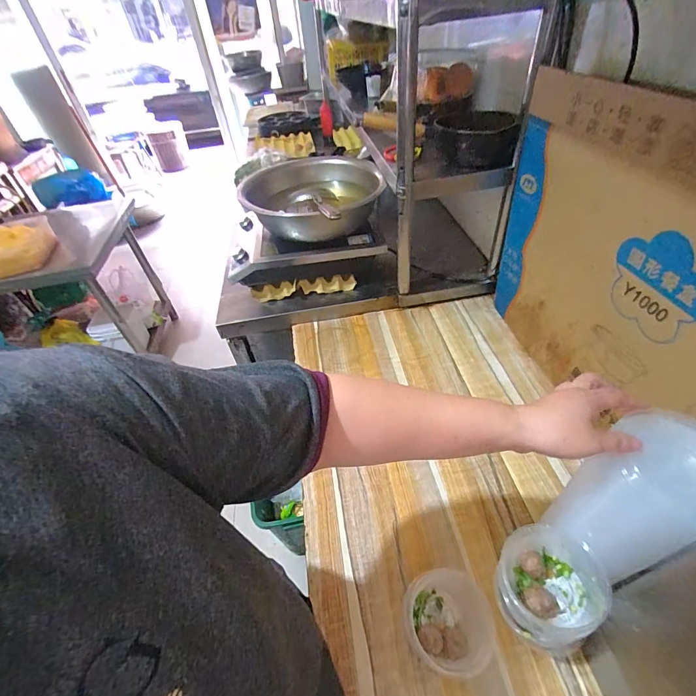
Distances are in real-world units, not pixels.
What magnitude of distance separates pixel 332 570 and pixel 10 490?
0.513 meters

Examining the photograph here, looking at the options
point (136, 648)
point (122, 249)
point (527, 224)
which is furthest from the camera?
point (122, 249)

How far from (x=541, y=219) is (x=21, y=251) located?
5.424 ft

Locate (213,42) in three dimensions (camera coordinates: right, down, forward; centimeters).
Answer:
(-65.0, -148.1, 176.2)

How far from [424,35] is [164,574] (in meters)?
0.946

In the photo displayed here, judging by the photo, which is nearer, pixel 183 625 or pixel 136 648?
pixel 136 648

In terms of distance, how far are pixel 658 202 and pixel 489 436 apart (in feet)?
1.331

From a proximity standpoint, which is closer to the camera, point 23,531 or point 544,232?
point 23,531

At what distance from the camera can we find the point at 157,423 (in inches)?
8.89

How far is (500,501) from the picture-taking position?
2.073ft

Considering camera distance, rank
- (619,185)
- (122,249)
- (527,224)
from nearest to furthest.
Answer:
(619,185), (527,224), (122,249)

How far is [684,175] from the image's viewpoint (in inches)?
17.31

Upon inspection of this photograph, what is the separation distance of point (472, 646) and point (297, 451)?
378 mm

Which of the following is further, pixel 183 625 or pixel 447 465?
pixel 447 465

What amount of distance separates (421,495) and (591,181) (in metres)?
0.592

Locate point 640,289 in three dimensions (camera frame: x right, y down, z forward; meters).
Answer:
(0.432, -0.086, 0.538)

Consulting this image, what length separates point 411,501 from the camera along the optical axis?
2.116ft

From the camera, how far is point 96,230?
1.737 m

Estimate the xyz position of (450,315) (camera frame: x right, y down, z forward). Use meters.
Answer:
(0.271, -0.087, 0.960)

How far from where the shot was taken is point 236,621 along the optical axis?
229 mm

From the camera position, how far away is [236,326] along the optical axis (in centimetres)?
95.0

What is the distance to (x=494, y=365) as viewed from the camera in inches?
33.29

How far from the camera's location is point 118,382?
222 mm
